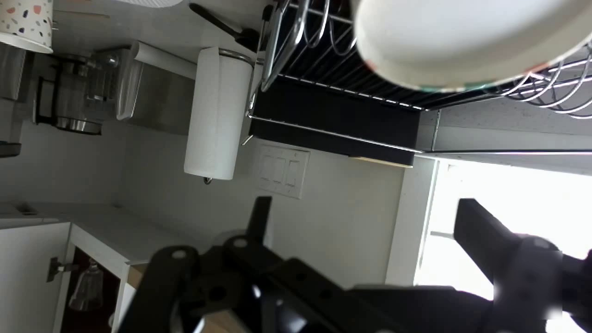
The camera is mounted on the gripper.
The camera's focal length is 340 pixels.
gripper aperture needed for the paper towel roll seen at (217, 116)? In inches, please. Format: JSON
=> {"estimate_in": 4.6}
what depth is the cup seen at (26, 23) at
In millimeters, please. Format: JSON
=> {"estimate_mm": 525}
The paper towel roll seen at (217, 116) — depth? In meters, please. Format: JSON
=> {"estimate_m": 0.763}
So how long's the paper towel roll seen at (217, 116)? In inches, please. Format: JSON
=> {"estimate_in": 11.4}
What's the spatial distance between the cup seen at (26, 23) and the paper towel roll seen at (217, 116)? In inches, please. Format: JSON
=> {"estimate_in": 13.9}
